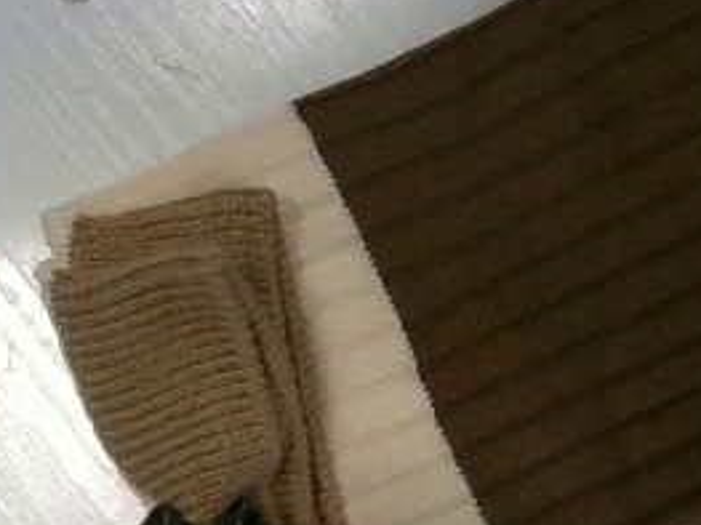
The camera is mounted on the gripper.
Prompt: Compute the depth of the spot at (305, 235) in camera coordinates. Answer in a sentence.
Response: It's roughly 15 cm from the lens.

Prompt: Determine whether the spot at (30, 6) is located at a distance greater than 30 cm from the camera.
Response: no

Prompt: How far apart, point to point, are the spot at (673, 435) and the spot at (294, 41)? Answer in a sentence.
Response: It's about 8 cm.

Prompt: What depth does the camera see the spot at (526, 251) at? Answer in a sentence.
Response: That's 15 cm.

Prompt: How much distance separates the camera from the spot at (673, 435)? Answer in a sentence.
Response: I'd say 15 cm.

Prompt: depth from camera for the spot at (451, 299)
Answer in a sentence.
Response: The spot at (451, 299) sits about 15 cm away.

